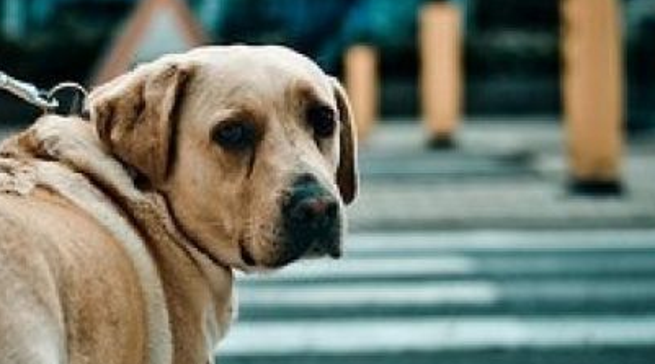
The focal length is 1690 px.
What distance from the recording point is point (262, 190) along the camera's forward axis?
9.81 feet

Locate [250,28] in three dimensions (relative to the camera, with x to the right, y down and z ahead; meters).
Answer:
(-1.20, -2.40, 26.50)

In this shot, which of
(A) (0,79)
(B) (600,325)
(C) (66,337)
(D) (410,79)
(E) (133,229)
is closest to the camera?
(C) (66,337)

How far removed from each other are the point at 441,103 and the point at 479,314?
11255 millimetres

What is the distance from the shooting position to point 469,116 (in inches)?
1075

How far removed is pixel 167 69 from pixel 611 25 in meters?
9.36

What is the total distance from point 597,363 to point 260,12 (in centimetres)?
2297

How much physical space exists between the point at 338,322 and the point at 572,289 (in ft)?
4.68

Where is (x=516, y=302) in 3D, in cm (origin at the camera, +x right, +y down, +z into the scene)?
(91, 58, 816)

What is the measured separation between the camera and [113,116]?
3.08 meters

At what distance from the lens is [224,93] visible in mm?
3028

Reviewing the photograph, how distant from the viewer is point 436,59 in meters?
18.7

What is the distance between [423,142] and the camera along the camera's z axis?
65.1 ft

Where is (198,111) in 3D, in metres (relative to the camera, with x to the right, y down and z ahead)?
(-0.23, -0.13, 3.01)

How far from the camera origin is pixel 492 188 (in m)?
13.2

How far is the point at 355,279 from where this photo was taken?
8.99 meters

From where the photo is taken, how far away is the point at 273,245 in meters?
2.99

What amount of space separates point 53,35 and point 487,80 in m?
7.28

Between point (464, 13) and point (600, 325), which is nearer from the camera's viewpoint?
point (600, 325)

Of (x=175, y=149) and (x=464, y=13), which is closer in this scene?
(x=175, y=149)

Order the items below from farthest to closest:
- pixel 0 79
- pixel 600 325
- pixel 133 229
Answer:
pixel 600 325, pixel 0 79, pixel 133 229

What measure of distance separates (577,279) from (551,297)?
0.60 m
